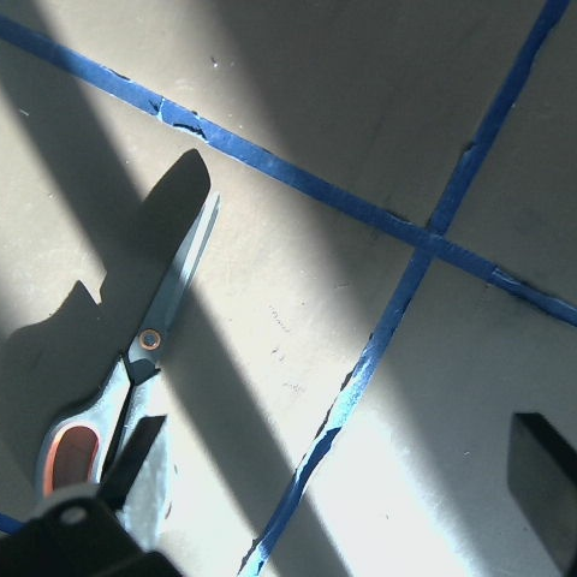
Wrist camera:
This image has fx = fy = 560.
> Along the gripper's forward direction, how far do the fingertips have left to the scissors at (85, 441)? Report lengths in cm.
about 12.0 cm
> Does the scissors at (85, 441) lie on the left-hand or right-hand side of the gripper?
left
